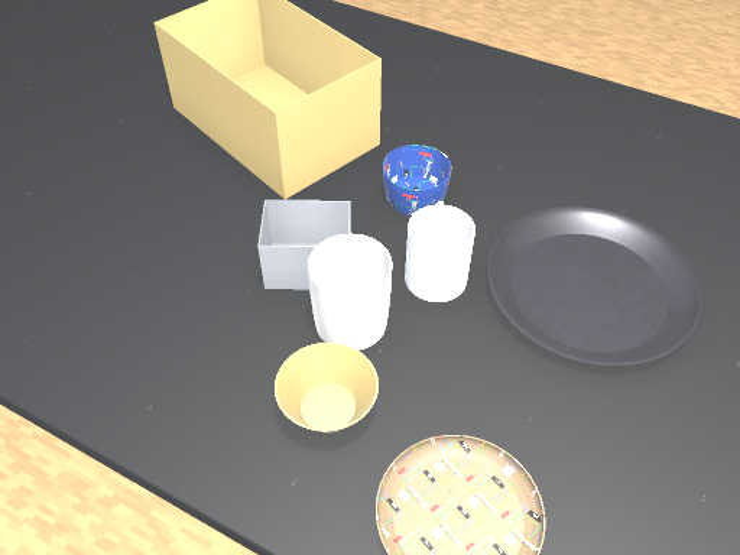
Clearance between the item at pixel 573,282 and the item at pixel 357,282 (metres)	0.138 metres
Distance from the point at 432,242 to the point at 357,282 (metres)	0.124 metres
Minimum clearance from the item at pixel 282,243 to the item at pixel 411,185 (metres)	0.088 metres
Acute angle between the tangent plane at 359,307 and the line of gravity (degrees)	1°
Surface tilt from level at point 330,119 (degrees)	90°
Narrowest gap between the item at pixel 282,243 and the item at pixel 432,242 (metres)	0.075 metres
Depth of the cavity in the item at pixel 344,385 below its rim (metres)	0.047 metres
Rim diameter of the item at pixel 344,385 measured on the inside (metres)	0.113 metres
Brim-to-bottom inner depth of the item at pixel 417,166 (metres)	0.056 metres
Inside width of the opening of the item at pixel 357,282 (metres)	0.095 metres
